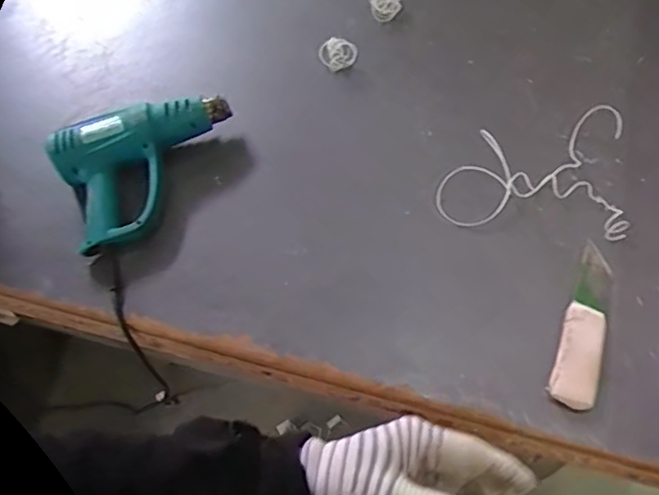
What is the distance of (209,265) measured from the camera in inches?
28.10

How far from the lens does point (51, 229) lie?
0.760 meters

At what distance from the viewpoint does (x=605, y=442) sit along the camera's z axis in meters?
0.619

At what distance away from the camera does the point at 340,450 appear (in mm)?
395

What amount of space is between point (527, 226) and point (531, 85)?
255mm

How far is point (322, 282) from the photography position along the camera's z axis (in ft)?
2.367

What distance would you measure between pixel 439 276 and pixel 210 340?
285mm

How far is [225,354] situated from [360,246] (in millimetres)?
206

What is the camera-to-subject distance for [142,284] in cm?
70.8

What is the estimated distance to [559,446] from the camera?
24.31 inches

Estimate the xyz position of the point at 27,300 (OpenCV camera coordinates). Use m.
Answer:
(-0.375, 0.065, 0.734)

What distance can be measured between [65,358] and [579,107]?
120.2 centimetres

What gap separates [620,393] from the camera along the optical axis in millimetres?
631

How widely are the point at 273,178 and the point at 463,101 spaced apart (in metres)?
0.301

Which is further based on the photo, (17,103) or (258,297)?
(17,103)

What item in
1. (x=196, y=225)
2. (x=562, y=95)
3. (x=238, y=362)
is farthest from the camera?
(x=562, y=95)

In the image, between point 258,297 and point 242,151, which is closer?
point 258,297

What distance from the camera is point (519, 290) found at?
723 millimetres

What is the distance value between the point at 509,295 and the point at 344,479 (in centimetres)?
42.0

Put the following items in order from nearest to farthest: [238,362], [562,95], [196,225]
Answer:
[238,362]
[196,225]
[562,95]

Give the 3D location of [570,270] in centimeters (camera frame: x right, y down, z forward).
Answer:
(28.9, 2.7, 71.2)

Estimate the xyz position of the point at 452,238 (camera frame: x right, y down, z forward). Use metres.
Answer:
(0.152, -0.011, 0.732)

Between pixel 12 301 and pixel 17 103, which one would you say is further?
pixel 17 103
